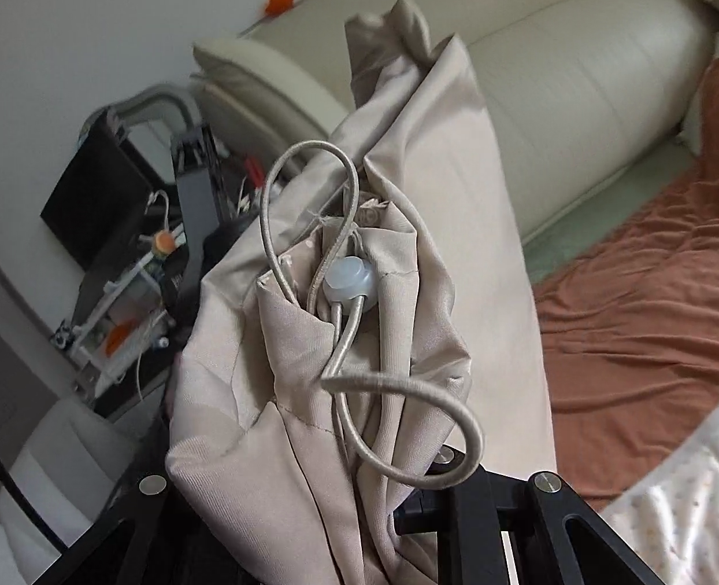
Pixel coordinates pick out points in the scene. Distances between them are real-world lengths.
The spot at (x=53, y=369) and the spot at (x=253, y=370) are 199 centimetres apart.
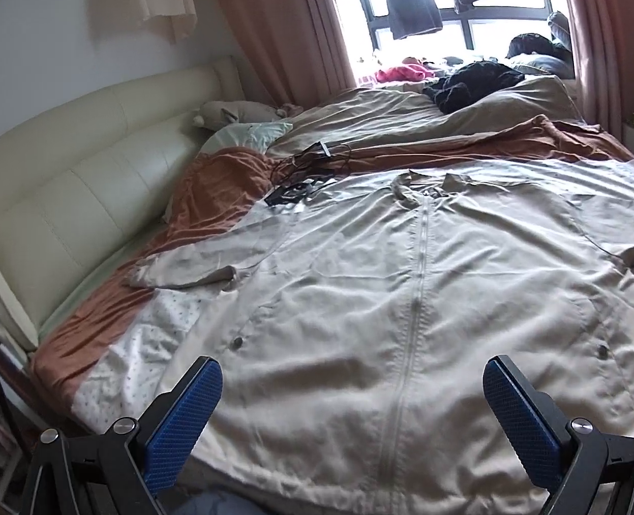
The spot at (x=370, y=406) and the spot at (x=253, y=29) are 193 centimetres apart.
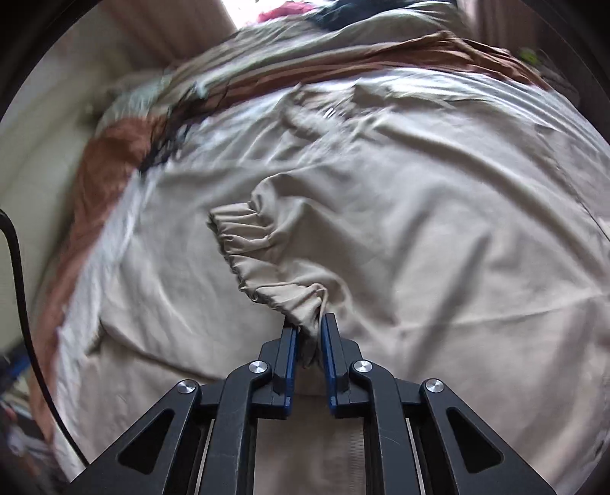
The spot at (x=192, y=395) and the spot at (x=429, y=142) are 30 centimetres apart.
